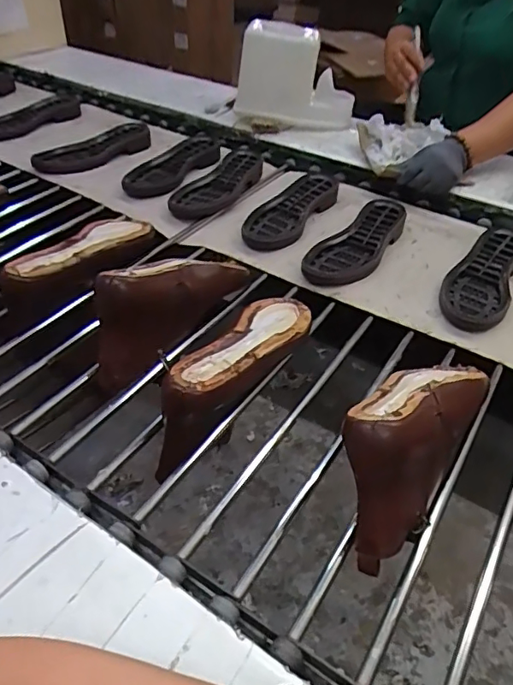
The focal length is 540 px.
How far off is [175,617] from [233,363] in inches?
9.89

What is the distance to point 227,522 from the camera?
684mm

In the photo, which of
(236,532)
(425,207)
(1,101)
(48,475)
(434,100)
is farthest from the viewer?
(1,101)

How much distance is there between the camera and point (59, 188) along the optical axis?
3.364ft

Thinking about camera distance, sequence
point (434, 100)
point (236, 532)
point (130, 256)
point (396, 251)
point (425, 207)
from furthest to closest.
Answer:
point (434, 100), point (425, 207), point (396, 251), point (130, 256), point (236, 532)

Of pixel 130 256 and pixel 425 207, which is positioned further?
pixel 425 207

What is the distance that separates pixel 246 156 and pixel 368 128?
26.4cm

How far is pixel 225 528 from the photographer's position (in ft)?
2.211

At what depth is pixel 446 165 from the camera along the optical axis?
0.980m

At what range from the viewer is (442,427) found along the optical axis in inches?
20.47

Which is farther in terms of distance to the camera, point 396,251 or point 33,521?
point 396,251

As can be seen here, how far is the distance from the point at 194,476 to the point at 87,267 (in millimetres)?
312

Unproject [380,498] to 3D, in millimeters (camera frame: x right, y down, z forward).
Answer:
(111, 139, 480)

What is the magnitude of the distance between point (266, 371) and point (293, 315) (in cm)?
9.9

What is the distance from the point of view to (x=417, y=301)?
78.5 cm

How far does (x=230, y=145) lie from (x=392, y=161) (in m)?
0.378

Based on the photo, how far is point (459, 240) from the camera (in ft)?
3.083

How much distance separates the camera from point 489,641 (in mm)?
578

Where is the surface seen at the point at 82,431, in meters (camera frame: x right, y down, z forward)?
(-0.183, 0.093, 0.567)

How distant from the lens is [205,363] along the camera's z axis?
0.563 m

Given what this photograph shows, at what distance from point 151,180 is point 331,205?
0.345 meters

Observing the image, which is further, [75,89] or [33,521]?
[75,89]

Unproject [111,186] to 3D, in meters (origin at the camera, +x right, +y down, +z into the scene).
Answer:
(-0.277, -0.299, 1.040)
